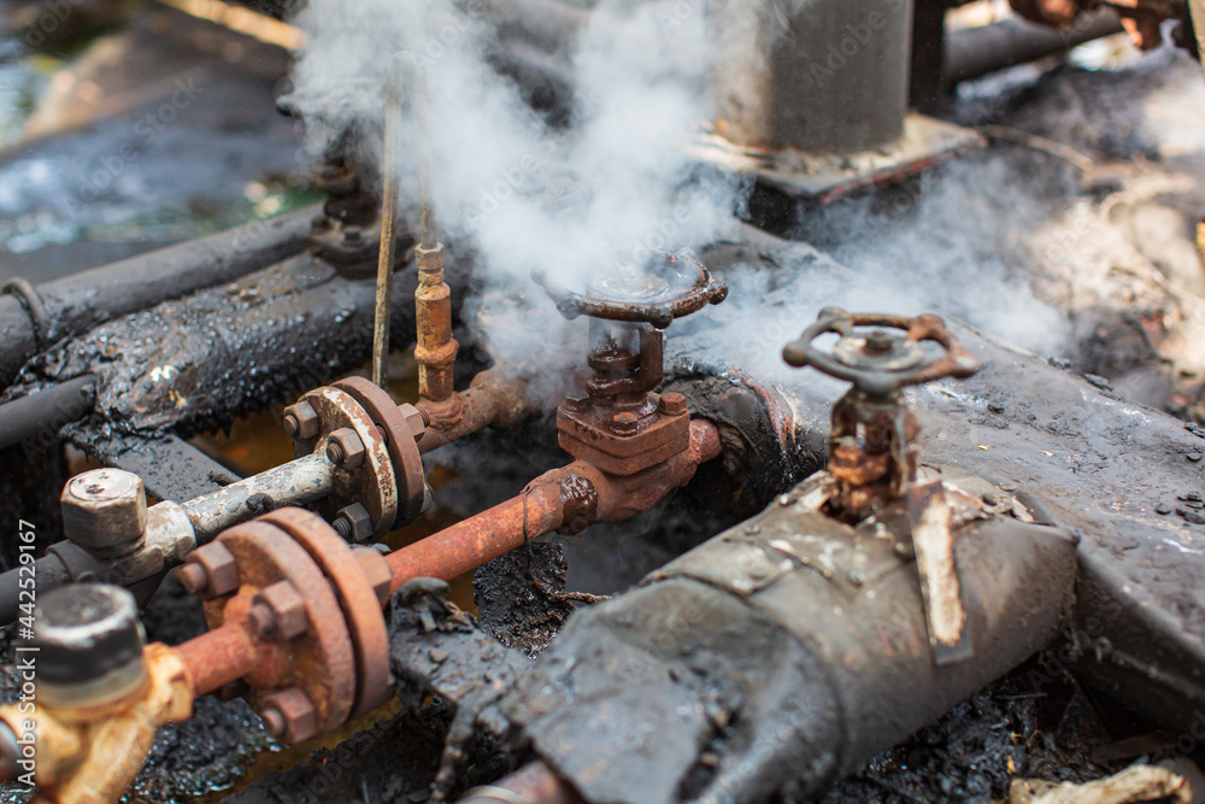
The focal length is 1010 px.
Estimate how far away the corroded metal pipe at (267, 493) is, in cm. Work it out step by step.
Edges: (191, 524), (335, 467)
True size ≈ 34.1 cm
Size in the image = √((335 − 191)² + (524 − 467)²) = 155 px
Distance from the camera = focal length × true size ÷ size in the image = 1010 × 34.1 ÷ 155 = 222.2 cm
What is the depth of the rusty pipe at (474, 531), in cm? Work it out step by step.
Edges: (391, 579), (561, 502)
True size ≈ 39.8 cm
Size in the image = √((561 − 391)² + (579 − 502)²) = 187 px
Distance from the camera = focal length × true size ÷ size in the image = 1010 × 39.8 ÷ 187 = 215.0 cm
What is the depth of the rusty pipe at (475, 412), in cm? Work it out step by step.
Edges: (418, 439), (533, 400)
True size ≈ 32.2 cm
Size in the image = √((533 − 418)² + (439 − 400)²) = 121 px
Distance from the camera = focal length × true size ÷ size in the image = 1010 × 32.2 ÷ 121 = 268.8 cm
